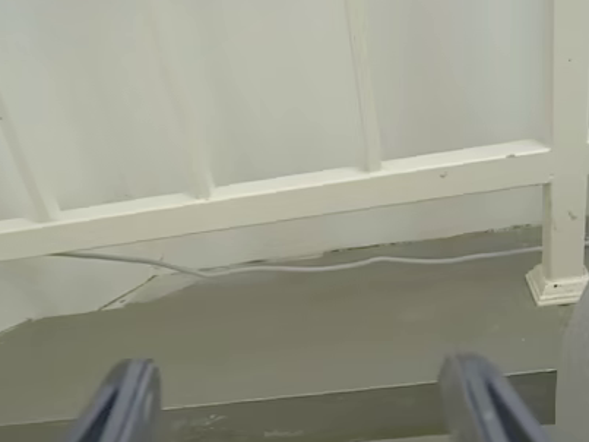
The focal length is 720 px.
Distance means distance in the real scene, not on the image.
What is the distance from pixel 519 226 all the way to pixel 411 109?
22.0 cm

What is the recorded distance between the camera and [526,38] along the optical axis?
956mm

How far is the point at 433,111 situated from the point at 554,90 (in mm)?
276

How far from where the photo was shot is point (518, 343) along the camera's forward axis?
0.759 metres

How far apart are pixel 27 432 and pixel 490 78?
734 mm

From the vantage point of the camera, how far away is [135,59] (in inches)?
39.12

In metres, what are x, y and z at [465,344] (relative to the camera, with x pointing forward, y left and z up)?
(0.776, -0.188, -0.136)

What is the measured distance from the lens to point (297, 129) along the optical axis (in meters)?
1.030

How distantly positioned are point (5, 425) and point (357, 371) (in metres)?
0.412

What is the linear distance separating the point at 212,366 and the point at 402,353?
222mm

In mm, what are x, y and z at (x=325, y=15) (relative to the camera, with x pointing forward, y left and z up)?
(961, -40, 260)

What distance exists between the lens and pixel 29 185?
2.665ft

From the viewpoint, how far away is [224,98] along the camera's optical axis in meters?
1.017

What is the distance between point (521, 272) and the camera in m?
0.890

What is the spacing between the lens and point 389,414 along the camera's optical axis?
29.27 inches

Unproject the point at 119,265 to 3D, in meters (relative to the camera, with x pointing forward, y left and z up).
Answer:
(1.088, 0.267, -0.069)

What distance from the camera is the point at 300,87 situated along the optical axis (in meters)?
1.005

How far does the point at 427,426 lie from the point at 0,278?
625 mm
